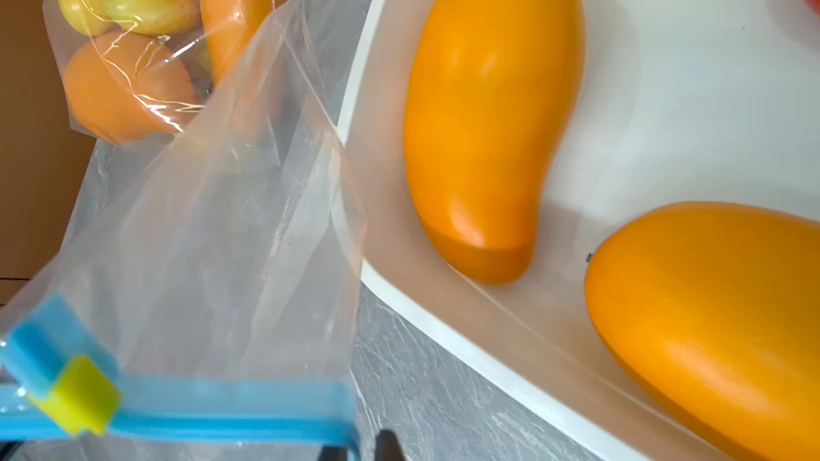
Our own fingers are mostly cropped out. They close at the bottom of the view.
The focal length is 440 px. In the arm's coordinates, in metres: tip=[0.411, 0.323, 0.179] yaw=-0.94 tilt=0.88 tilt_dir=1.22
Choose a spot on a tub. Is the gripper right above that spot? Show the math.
Tub: pixel (704, 103)
Going straight down, the gripper lands at: (542, 375)
Gap right in the image ≈ 0.081 m
Gap up in the image ≈ 0.116 m
Image right, in the arm's axes = (cos(yaw), sin(yaw)) = (cos(-0.94), sin(-0.94)) = (0.590, -0.808)
Image up, in the arm's axes = (-sin(yaw), cos(yaw)) = (0.808, 0.590)
Move = gap right * image right + gap up * image up = 0.081 * (0.590, -0.808) + 0.116 * (0.808, 0.590) = (0.142, 0.003) m
New position = tip + move = (0.411, 0.323) + (0.142, 0.003) = (0.553, 0.326) m
Length of the move = sqrt(0.142^2 + 0.003^2) = 0.142 m
Lined up (within 0.02 m)? 0.142 >= 0.02, so no
